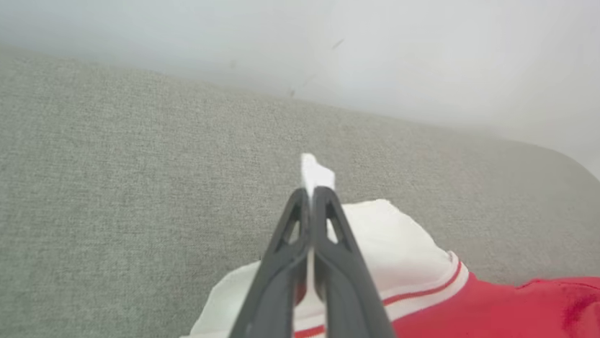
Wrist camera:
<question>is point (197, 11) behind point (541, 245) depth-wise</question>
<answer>Yes.</answer>
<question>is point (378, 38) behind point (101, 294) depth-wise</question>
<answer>Yes.</answer>
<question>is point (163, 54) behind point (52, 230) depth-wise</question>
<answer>Yes.</answer>
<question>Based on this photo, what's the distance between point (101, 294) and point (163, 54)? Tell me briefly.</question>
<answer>The actual distance between point (101, 294) and point (163, 54) is close to 34.3 cm.</answer>
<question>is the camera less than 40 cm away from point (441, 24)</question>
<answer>No.</answer>
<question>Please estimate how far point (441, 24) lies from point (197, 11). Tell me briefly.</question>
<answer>Going straight from point (441, 24) to point (197, 11) covers 32.4 cm.</answer>
